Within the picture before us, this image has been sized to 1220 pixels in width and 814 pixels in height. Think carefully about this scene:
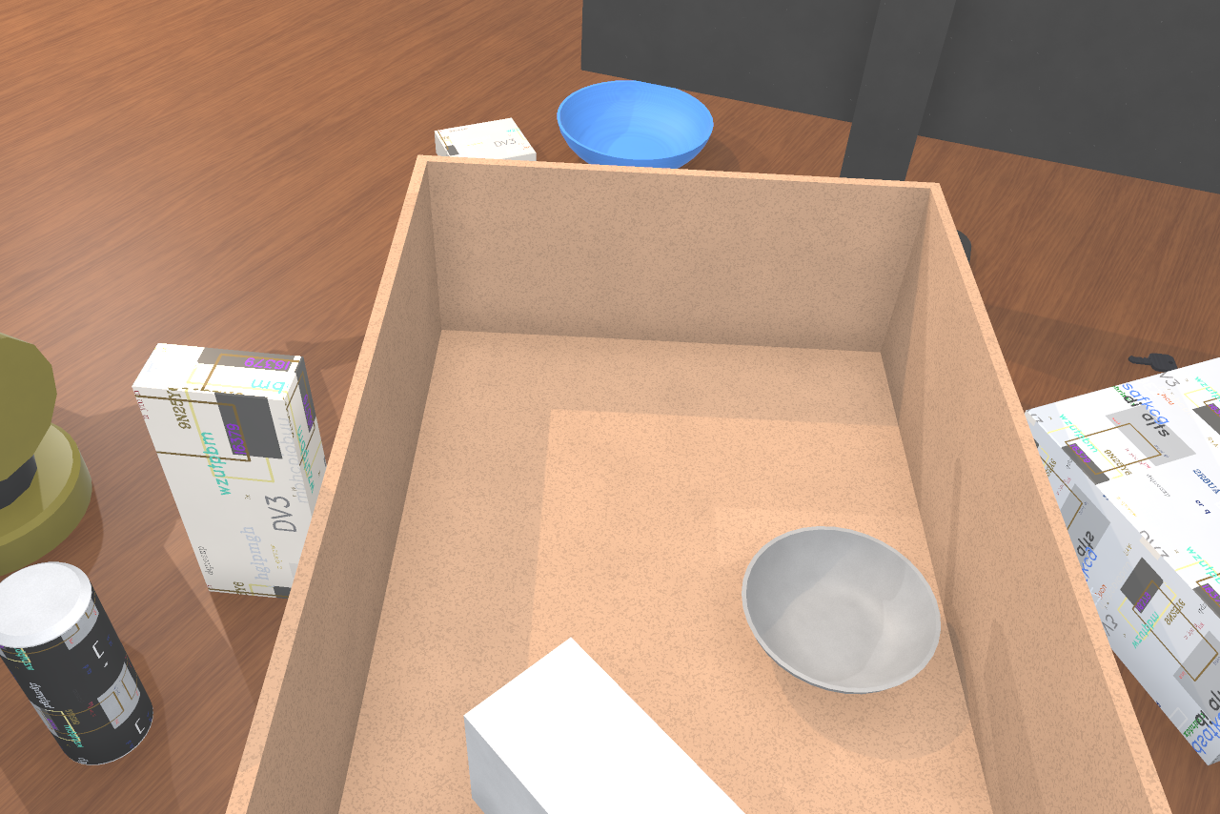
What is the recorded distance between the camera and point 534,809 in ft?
1.713

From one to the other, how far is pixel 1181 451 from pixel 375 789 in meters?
0.571

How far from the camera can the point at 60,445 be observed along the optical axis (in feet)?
2.451

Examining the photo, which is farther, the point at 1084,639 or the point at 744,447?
the point at 744,447

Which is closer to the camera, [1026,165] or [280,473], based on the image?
[280,473]

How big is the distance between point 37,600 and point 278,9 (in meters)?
1.020

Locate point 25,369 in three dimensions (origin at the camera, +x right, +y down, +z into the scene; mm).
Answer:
(-371, -24, 662)

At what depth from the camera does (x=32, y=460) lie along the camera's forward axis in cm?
72.4

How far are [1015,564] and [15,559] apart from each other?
64.2cm

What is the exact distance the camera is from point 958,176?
3.711ft

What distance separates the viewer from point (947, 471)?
2.381 feet

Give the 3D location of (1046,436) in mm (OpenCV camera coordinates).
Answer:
(302, 20, 721)

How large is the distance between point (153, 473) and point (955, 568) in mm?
581

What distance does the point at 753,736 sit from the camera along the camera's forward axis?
646mm

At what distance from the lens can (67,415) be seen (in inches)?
32.15

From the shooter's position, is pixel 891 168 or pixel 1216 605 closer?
pixel 1216 605

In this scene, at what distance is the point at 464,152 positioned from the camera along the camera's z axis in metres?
1.069
